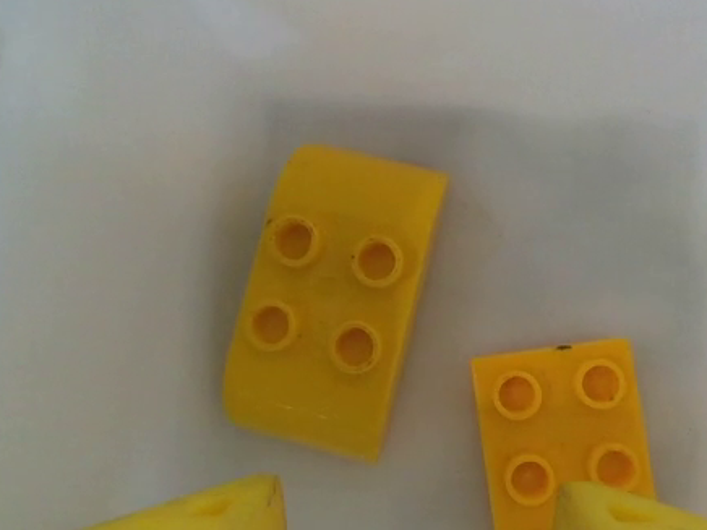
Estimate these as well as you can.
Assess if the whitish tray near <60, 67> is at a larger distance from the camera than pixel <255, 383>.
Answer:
Yes.
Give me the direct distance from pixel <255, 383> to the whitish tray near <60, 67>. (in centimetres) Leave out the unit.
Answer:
9.5
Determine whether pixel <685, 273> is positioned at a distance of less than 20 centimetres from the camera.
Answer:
Yes.
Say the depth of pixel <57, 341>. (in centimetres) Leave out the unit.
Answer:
15.2
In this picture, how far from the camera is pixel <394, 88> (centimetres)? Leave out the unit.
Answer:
14.5
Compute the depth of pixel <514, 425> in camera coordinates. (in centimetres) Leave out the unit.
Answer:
12.5
